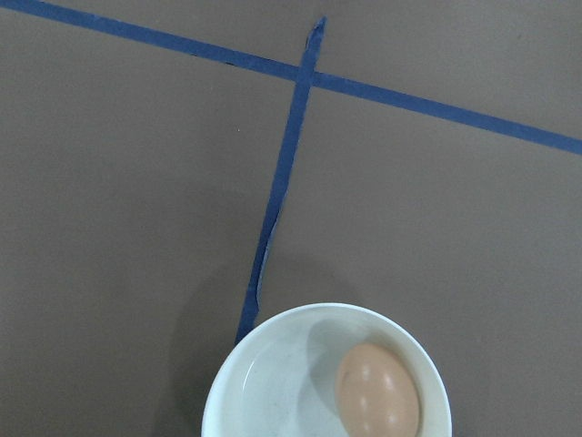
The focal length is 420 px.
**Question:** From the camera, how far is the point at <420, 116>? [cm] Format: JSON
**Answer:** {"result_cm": 27.1}

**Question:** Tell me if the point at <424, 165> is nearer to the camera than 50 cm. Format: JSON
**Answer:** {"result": true}

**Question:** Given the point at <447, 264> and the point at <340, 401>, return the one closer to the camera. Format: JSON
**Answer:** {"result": "point at <340, 401>"}

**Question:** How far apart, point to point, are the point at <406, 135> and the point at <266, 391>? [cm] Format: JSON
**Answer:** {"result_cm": 17.7}

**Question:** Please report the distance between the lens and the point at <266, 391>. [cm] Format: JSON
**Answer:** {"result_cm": 23.7}

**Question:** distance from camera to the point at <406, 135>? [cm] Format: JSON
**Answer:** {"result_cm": 26.9}

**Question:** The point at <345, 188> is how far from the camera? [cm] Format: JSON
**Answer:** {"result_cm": 26.3}

